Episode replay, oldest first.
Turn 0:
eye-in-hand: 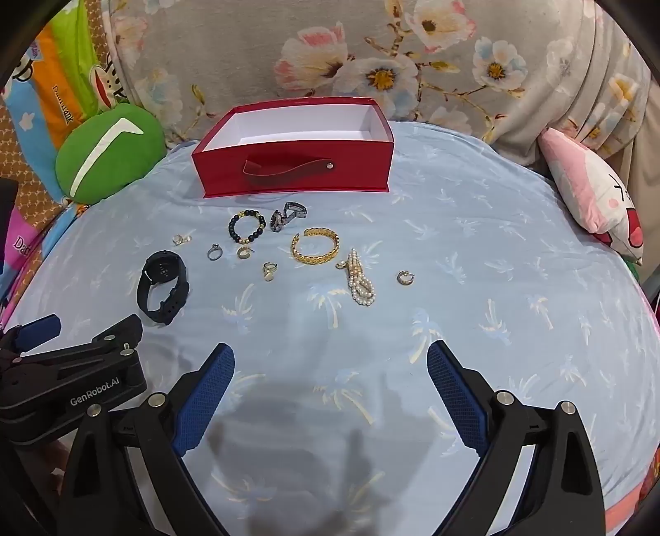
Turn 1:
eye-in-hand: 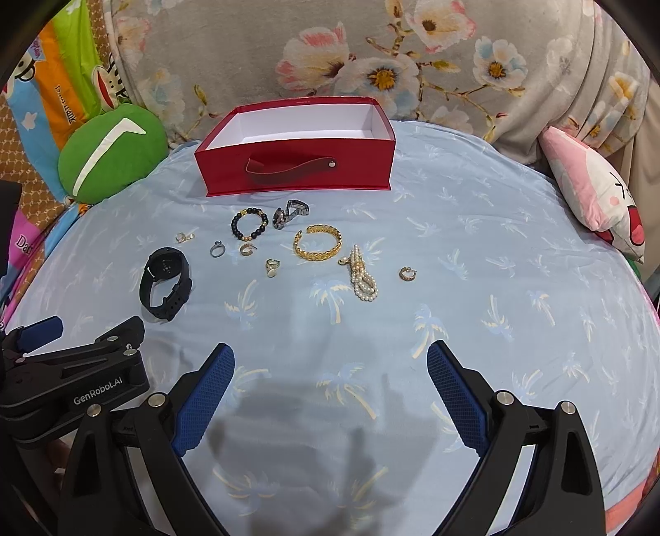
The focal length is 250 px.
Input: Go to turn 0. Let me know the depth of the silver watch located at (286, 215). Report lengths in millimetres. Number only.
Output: 353
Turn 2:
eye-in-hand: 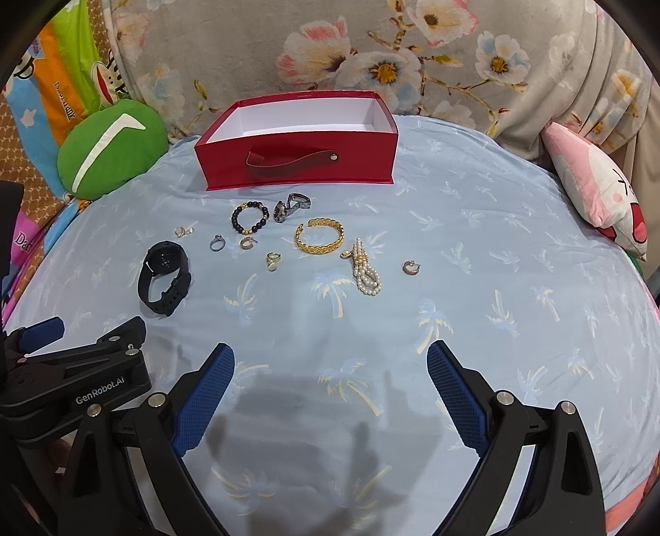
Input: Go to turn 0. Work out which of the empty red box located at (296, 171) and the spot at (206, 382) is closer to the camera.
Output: spot at (206, 382)
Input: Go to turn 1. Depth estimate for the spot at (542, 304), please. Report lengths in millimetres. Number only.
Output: 240
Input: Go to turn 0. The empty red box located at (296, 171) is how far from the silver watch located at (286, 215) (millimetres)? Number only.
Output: 68
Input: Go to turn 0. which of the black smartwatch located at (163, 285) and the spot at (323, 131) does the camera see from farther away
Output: spot at (323, 131)
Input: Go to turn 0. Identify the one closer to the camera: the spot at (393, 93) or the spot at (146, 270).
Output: spot at (146, 270)
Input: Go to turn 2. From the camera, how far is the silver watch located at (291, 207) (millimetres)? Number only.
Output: 351
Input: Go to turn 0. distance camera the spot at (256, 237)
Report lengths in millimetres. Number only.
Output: 320
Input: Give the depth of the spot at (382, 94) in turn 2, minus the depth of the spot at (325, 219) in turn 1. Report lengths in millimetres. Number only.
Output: 171
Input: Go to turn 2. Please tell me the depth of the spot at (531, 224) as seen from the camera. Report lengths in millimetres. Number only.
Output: 343
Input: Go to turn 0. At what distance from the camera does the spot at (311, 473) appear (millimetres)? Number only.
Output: 146
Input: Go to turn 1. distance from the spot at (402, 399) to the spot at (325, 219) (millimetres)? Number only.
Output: 249
